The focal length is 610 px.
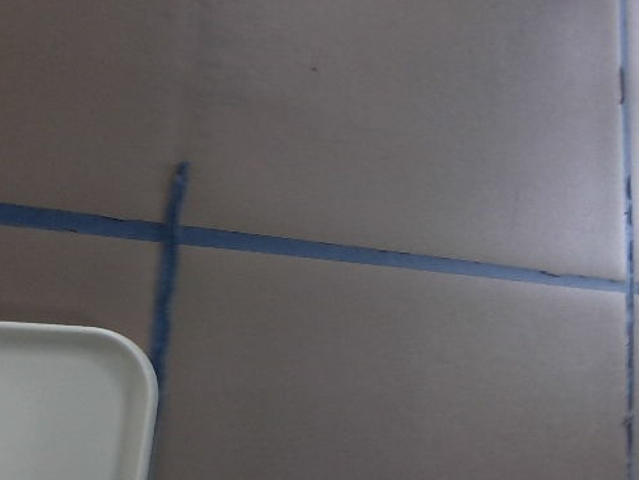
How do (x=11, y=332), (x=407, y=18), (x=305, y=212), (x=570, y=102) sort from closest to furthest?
1. (x=11, y=332)
2. (x=305, y=212)
3. (x=407, y=18)
4. (x=570, y=102)

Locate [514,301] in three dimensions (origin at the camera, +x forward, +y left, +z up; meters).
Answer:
(0.456, -0.147, -0.046)

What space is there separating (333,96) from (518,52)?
0.171m

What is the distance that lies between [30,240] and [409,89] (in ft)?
0.919

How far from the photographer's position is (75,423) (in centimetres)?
29.2

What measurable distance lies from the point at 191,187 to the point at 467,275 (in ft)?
0.704

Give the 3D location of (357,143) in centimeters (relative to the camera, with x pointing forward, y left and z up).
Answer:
(42.0, -2.6, 6.6)

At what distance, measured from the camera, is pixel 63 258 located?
29.9 centimetres

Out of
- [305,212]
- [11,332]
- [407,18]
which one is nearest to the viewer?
[11,332]

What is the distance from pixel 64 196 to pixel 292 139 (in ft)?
0.476

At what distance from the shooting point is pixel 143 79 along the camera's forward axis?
32.9 cm

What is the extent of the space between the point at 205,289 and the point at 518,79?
304 millimetres

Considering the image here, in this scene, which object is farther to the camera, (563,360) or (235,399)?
(563,360)

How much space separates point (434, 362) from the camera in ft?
1.395

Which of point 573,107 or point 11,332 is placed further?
point 573,107

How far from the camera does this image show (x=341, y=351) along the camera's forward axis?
39.2 cm

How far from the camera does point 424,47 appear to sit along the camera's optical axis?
457mm

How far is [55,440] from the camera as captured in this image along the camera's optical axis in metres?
0.286

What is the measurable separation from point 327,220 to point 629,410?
29.9 cm

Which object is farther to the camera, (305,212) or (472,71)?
(472,71)

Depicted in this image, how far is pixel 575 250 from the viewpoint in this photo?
480 mm

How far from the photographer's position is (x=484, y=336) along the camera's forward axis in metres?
0.443

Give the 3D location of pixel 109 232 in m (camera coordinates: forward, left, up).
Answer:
(0.312, 0.107, 0.004)
